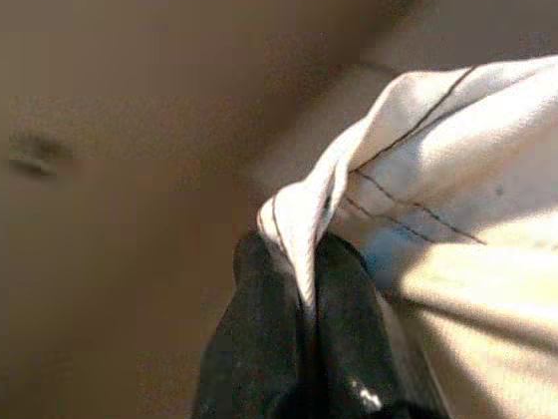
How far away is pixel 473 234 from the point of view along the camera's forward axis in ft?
0.312

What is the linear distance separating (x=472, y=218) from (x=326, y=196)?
0.040m

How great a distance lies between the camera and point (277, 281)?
0.069m

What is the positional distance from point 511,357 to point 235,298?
5.4 cm

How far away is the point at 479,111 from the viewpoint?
0.082 metres

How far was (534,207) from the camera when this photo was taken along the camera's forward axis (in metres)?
0.091

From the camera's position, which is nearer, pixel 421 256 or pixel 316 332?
pixel 316 332

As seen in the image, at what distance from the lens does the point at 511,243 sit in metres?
0.091

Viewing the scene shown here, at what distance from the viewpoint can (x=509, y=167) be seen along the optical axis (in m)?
0.088

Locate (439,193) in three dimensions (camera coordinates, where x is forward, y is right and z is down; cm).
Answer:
(9.1, 3.6, -0.4)

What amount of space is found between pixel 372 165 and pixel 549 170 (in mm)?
38

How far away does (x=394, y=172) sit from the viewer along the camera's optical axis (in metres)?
0.089

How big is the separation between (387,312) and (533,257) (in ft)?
0.122

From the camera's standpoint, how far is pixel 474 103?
84mm

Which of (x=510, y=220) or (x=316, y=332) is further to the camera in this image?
(x=510, y=220)

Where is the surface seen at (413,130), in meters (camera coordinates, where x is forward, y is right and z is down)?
(0.086, 0.028, -0.017)

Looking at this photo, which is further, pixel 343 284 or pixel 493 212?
pixel 493 212

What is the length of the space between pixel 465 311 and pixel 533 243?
24 millimetres

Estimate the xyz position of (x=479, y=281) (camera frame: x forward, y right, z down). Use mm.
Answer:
(83, 41, 15)

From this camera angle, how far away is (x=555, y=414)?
72 millimetres
